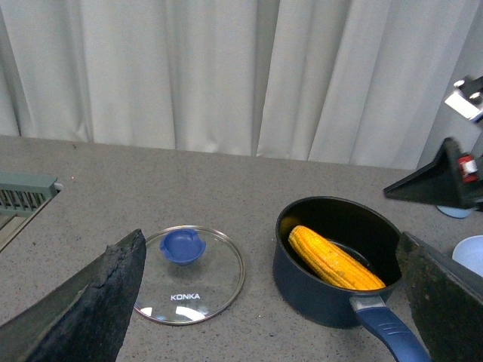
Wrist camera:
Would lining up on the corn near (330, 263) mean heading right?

yes

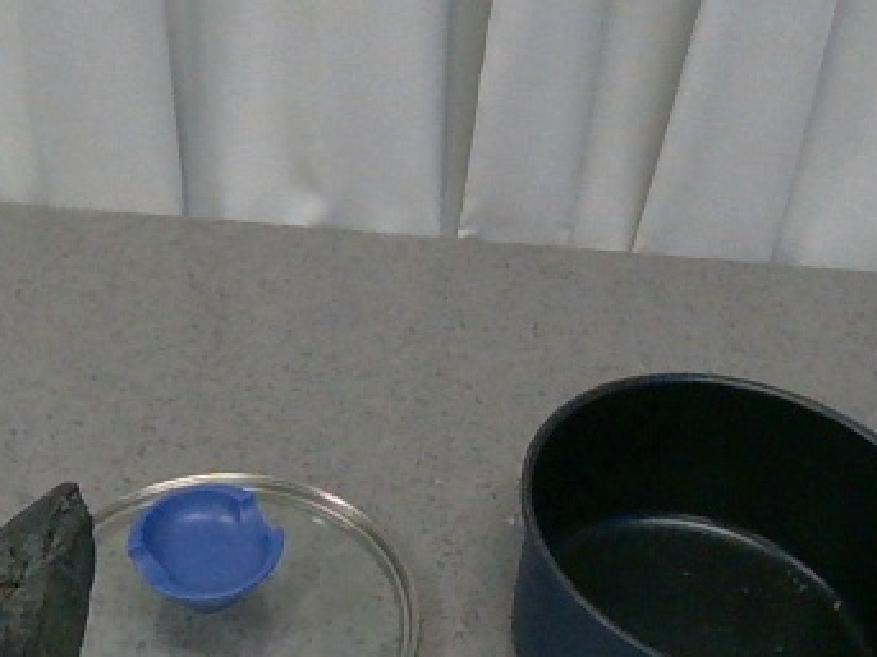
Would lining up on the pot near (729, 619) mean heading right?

yes

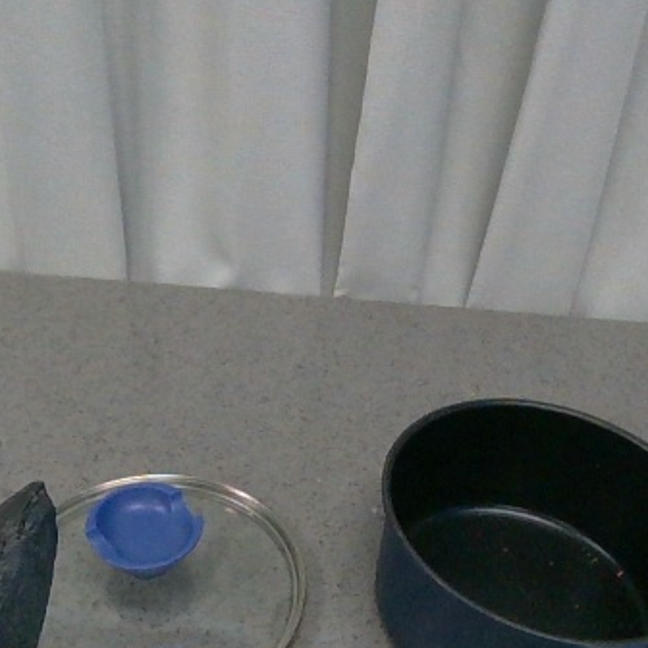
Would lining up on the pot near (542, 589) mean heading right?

yes

